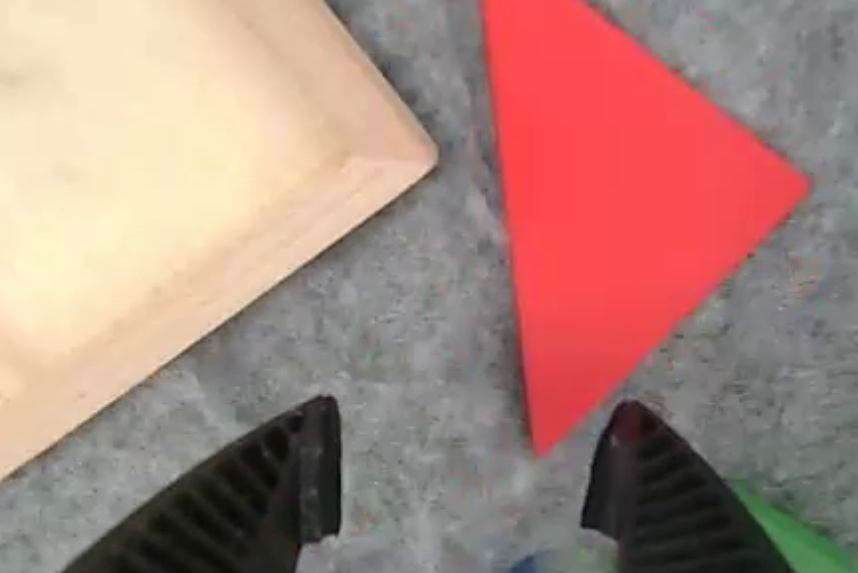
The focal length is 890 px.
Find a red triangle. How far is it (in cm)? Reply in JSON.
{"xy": [611, 205], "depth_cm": 14.9}
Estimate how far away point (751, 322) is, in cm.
16.6
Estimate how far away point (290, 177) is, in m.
0.152
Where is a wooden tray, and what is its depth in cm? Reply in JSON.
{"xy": [286, 28], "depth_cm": 13.6}
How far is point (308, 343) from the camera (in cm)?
17.1
